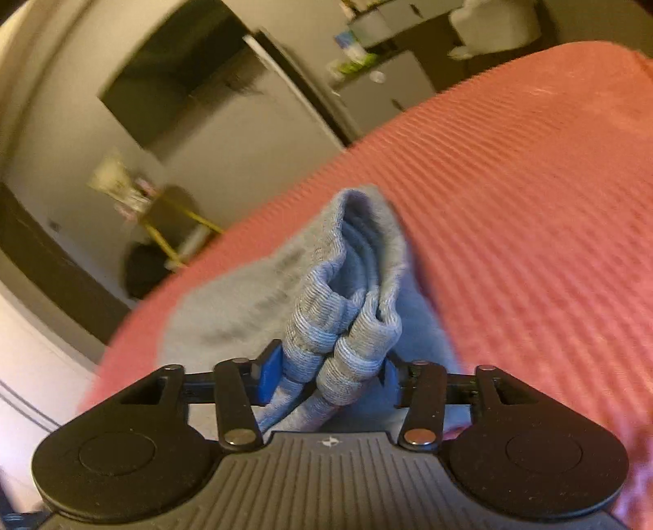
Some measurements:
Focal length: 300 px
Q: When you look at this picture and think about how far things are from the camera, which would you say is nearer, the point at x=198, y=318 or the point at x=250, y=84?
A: The point at x=198, y=318
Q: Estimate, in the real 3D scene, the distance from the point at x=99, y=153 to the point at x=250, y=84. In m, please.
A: Approximately 1.24 metres
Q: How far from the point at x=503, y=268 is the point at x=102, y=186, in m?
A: Approximately 2.14 metres
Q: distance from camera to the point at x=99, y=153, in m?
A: Approximately 1.63 metres
